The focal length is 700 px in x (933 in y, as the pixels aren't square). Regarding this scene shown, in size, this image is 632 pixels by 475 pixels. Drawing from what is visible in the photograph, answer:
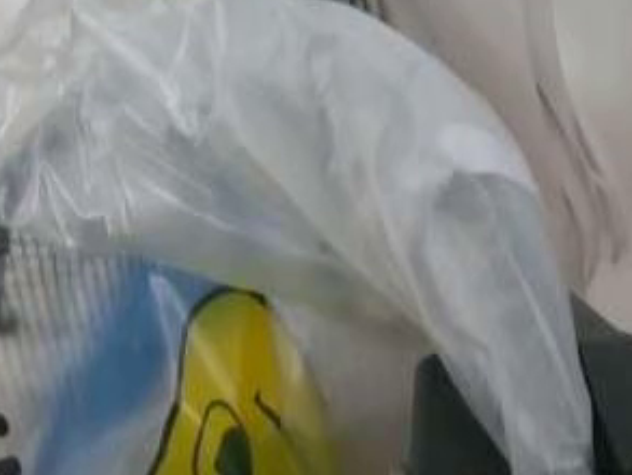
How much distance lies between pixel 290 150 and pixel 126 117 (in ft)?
0.134

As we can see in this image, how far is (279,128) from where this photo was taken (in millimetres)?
134

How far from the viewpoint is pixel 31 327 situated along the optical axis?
185 mm

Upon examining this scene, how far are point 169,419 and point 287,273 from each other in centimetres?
4.5

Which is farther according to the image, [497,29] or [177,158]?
[497,29]

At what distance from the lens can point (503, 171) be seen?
10.4cm

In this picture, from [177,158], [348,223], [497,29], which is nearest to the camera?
[348,223]

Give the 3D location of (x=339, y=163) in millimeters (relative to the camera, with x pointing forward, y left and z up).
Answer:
(126, -5, 10)

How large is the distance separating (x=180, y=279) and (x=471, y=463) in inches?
3.45

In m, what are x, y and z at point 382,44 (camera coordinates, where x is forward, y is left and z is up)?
(0.125, -0.012, 0.025)

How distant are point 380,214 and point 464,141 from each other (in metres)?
0.018

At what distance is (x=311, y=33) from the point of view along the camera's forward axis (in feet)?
0.430

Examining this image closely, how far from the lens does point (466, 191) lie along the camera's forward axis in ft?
0.342

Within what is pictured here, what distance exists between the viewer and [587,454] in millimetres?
94

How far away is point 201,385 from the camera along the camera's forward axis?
170 mm

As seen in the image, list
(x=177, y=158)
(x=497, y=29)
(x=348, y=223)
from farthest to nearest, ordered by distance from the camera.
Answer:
1. (x=497, y=29)
2. (x=177, y=158)
3. (x=348, y=223)

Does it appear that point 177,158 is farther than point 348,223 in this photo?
Yes

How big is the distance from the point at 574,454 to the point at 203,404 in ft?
0.326

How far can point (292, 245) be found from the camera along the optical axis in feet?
0.479

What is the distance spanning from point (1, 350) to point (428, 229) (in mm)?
127

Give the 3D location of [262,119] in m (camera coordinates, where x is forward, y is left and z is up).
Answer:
(0.136, 0.009, 0.016)

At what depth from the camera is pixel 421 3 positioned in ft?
0.907
